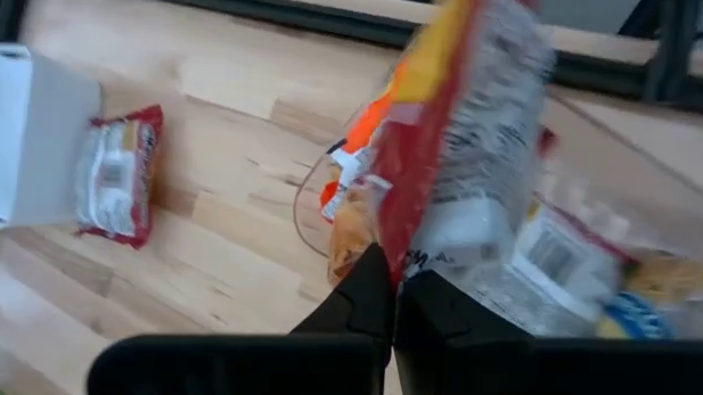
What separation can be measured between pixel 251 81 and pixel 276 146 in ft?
0.254

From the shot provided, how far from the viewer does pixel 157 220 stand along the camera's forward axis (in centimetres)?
42.2

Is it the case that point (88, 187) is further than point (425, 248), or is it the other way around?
point (88, 187)

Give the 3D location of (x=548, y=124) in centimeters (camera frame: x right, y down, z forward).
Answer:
(15.7, -5.8, 29.3)

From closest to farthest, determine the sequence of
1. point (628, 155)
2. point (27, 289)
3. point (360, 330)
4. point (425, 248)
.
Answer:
1. point (360, 330)
2. point (425, 248)
3. point (628, 155)
4. point (27, 289)

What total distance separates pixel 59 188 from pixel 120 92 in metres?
0.132

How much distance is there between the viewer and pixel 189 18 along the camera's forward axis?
421mm

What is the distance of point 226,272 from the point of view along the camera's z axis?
38.8 centimetres

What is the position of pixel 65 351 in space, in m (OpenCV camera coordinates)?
(-0.359, 0.193, 0.463)

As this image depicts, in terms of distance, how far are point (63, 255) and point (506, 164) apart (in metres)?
0.560

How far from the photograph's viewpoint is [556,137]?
29.0 centimetres

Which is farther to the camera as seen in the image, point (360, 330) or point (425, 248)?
point (425, 248)

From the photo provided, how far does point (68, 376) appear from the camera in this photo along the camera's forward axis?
0.458 m

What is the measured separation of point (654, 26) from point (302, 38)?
29.3cm

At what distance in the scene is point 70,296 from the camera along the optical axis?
0.465m

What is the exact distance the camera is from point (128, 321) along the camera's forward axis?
430mm

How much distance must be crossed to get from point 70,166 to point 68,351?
0.232 metres

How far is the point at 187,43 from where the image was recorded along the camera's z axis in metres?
0.420

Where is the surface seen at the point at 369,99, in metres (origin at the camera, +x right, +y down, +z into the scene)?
(0.017, -0.091, 0.344)

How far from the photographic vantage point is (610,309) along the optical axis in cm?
21.2

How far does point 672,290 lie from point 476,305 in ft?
0.627

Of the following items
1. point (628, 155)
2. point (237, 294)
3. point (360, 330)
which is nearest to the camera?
point (360, 330)

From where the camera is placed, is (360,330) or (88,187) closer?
(360,330)
